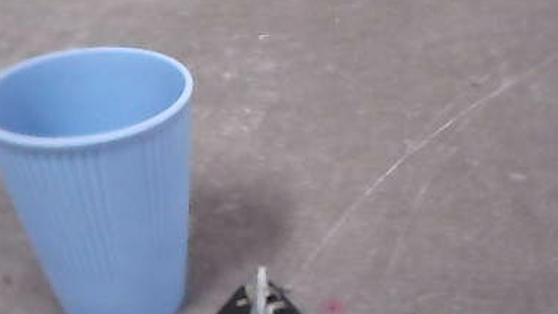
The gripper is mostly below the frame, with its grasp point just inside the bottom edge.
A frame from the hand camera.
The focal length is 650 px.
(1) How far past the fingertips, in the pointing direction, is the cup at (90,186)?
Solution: 9.9 centimetres more.
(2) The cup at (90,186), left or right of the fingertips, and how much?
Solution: About 5.9 centimetres left, I think.
